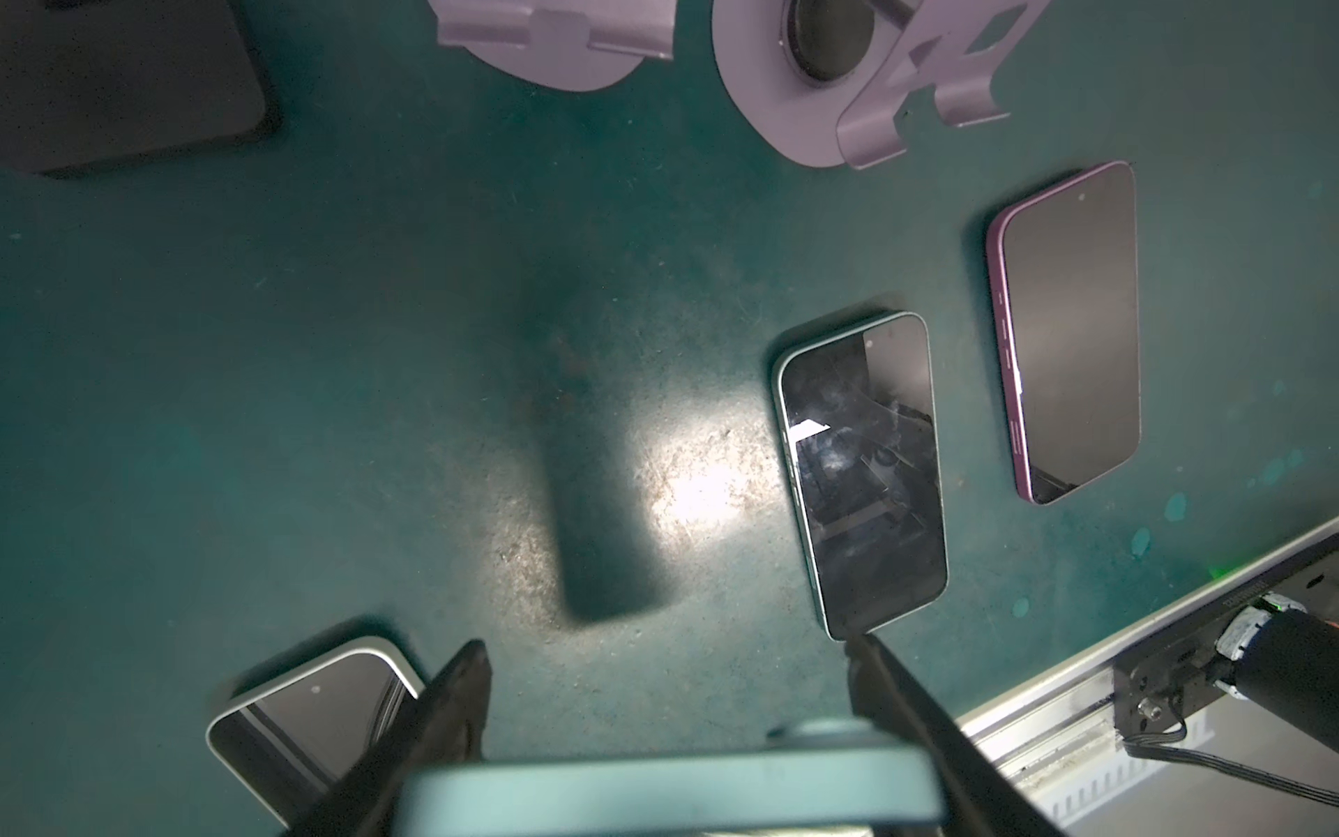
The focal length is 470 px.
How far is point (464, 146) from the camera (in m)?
0.157
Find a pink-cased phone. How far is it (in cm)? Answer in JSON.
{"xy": [1067, 184], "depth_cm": 20.3}
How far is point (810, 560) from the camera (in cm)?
22.4
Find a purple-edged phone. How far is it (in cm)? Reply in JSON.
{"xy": [1062, 259], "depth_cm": 21.2}
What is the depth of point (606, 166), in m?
0.168
